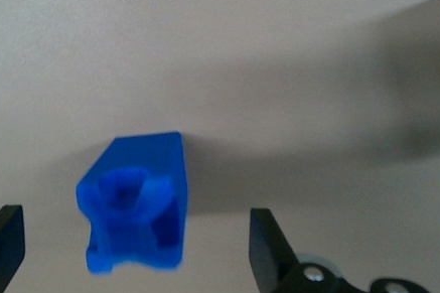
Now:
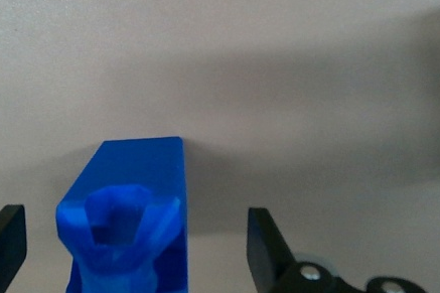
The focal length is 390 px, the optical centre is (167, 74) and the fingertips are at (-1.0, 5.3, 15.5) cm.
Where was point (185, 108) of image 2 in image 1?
[182, 107]
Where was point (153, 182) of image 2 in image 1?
[152, 165]
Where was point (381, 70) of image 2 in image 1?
[347, 68]
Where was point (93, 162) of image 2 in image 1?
[105, 153]
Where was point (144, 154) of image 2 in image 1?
[146, 146]
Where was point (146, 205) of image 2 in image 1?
[145, 181]
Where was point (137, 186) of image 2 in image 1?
[139, 169]
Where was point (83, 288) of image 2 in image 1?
[98, 246]
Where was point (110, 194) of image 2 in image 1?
[117, 175]
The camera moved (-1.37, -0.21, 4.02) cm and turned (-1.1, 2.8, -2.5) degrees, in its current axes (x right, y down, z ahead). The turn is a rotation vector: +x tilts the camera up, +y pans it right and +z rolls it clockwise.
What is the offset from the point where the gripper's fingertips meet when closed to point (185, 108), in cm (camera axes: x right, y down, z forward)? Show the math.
In image 1: (182, 107)
Lens distortion: small
Without the rotation = (182, 107) rotated by (1.1, -2.8, 2.5) degrees = (162, 100)
Disparity in x = 162 - 185 = -23 px
Pixels from centre = 162 - 167 = -5 px
Depth = (focal length * move right - pixels from centre * move ahead) / disparity = (390 * (-1.37) - (-5) * 4.02) / (-23) = (-534.3 - (-20.1)) / (-23) = -514.2 / (-23) = 22.4 cm
Right of the camera = (x - centre x) * depth / focal length = (185 - 167) * 22.4 / 390 = 1.0 cm
Down from the camera = (y - centre y) * depth / focal length = (108 - 74) * 22.4 / 390 = 2.0 cm
From the fingertips = (right, down, depth) - fingertips = (1.0, 2.0, 22.4) - (-1.0, 5.3, 15.5) = (2.0, -3.3, 6.9) cm
Between the fingers? no
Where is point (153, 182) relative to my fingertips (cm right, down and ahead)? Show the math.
In image 1: (152, 165)
Lens distortion: small
Without the rotation = (152, 165) rotated by (1.1, -2.8, 2.5) degrees = (129, 156)
Disparity in y = 156 - 182 = -26 px
Pixels from centre = 156 - 74 = 82 px
Depth = (focal length * move down - pixels from centre * move ahead) / disparity = (390 * (-0.21) - 82 * 4.02) / (-26) = (-81.9 - 329.64) / (-26) = -411.54 / (-26) = 15.8 cm
Right of the camera = (x - centre x) * depth / focal length = (153 - 167) * 15.8 / 390 = -0.6 cm
Down from the camera = (y - centre y) * depth / focal length = (182 - 74) * 15.8 / 390 = 4.4 cm
From the fingertips = (right, down, depth) - fingertips = (-0.6, 4.4, 15.8) - (-1.0, 5.3, 15.5) = (0.4, -0.9, 0.3) cm
Between the fingers? yes
